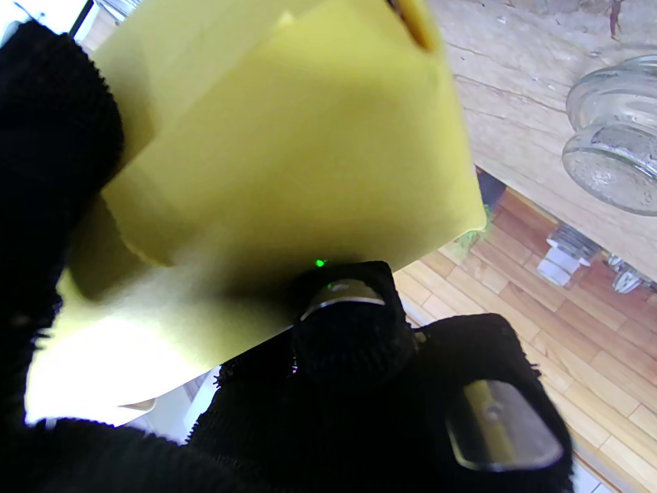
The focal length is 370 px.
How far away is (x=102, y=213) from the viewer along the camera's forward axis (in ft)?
0.240

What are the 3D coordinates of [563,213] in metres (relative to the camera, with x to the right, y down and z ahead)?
(0.266, -0.036, 0.430)

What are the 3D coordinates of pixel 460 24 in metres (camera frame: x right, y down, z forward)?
(0.090, -0.151, 0.262)

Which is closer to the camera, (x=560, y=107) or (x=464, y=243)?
(x=560, y=107)

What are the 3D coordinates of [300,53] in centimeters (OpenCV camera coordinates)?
(-0.5, -3.1, 6.2)

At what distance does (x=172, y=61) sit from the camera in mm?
70

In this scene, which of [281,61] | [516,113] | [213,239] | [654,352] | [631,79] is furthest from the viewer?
[654,352]

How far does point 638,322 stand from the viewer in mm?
504

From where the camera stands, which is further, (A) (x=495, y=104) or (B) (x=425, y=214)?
(A) (x=495, y=104)

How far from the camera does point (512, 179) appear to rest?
0.442 metres

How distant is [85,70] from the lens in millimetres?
64

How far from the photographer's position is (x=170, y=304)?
0.299ft

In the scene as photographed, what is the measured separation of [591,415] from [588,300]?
15.4 cm

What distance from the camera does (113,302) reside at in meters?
0.084

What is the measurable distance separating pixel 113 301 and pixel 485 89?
321 mm

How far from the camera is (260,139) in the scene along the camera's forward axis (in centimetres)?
7.0

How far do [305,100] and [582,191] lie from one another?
375mm

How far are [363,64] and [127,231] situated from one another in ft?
0.183

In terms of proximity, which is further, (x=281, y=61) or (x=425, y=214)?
(x=425, y=214)

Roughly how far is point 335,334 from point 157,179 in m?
0.046

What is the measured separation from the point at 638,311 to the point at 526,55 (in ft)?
1.461

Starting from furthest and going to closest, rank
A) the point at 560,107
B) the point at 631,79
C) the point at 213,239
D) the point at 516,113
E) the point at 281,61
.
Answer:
the point at 516,113
the point at 560,107
the point at 631,79
the point at 213,239
the point at 281,61

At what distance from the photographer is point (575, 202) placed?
38.3 centimetres
